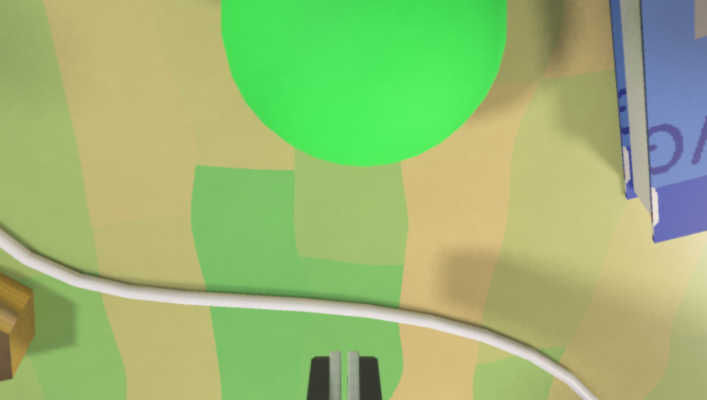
(1) Which of pixel 384,219 and the ball at 364,70 is the camera farther from? Tell me briefly.
Solution: Of pixel 384,219 and the ball at 364,70, the camera is farther from pixel 384,219.
(2) Which of pixel 1,366 and pixel 506,89 is the camera farther from? Tell me briefly.
Solution: Of pixel 1,366 and pixel 506,89, the camera is farther from pixel 1,366.
(3) Which of pixel 461,78 and pixel 171,132 is the camera farther from? Tell me briefly.
Solution: Of pixel 461,78 and pixel 171,132, the camera is farther from pixel 171,132.
(4) How far is pixel 341,303 from where the picture was taken? Tell me briefly.
Solution: From the viewpoint of this photo, pixel 341,303 is 5.9 inches away.
(5) Is pixel 125,297 less than 10 inches out from the lens?
Solution: Yes
